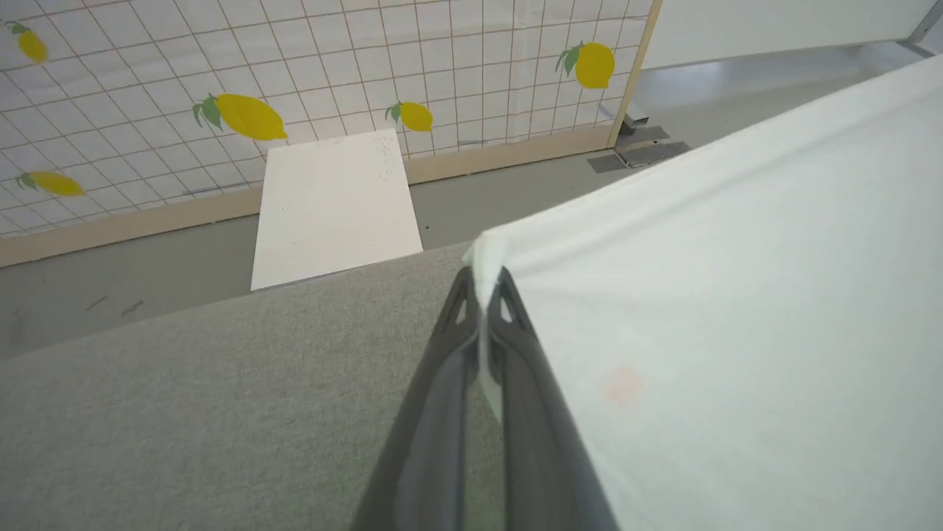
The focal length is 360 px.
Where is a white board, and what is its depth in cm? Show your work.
Pixel: (335, 214)
Edges: (259, 220), (408, 187)
Span in pixels = sqrt((408 - 259)^2 + (220 - 187)^2) = 153 px
True span ≈ 22.6 cm
Distance = focal length * true span / span in pixels = 360 * 22.6 / 153 = 53.2 cm
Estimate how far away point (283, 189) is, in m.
0.572
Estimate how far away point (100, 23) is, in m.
0.425
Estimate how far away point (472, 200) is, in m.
0.758
